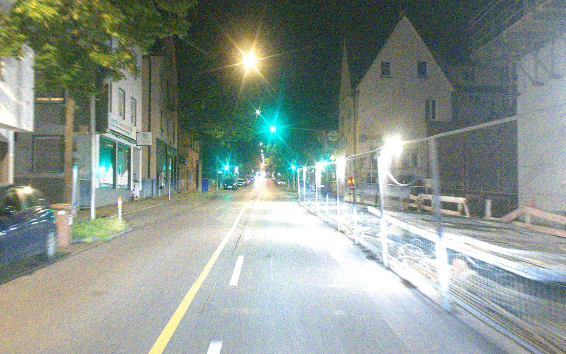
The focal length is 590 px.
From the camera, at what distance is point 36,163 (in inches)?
1115

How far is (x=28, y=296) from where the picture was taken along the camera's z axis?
26.1 feet

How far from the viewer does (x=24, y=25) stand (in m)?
15.0

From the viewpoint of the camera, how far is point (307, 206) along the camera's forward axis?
1231 inches

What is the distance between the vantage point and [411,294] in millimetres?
8042

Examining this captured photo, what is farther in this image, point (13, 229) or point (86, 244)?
point (86, 244)

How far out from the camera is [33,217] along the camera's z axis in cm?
1041

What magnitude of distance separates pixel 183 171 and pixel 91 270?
5723 centimetres

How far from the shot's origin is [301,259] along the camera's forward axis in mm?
11282

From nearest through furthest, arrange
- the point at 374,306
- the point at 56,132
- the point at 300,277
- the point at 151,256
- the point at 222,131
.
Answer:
the point at 374,306 < the point at 300,277 < the point at 151,256 < the point at 56,132 < the point at 222,131

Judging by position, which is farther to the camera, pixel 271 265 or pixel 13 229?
pixel 271 265

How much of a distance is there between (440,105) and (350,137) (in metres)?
7.89

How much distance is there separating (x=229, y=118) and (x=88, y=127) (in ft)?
99.9

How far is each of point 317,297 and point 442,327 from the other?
181cm

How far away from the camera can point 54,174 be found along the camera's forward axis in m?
28.3

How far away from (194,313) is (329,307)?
64.9 inches

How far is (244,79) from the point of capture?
49.4m

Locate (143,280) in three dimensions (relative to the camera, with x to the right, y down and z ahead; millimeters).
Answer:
(-2099, 1498, 8918)

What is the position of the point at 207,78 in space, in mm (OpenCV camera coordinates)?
(-6133, -7574, 47793)

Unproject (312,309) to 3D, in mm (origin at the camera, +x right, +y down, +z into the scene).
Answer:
(352, 1508, 7064)

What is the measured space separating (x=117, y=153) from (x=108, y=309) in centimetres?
2651

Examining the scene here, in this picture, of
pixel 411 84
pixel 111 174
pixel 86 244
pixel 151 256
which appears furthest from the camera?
pixel 411 84

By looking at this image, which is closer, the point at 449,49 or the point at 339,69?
the point at 449,49
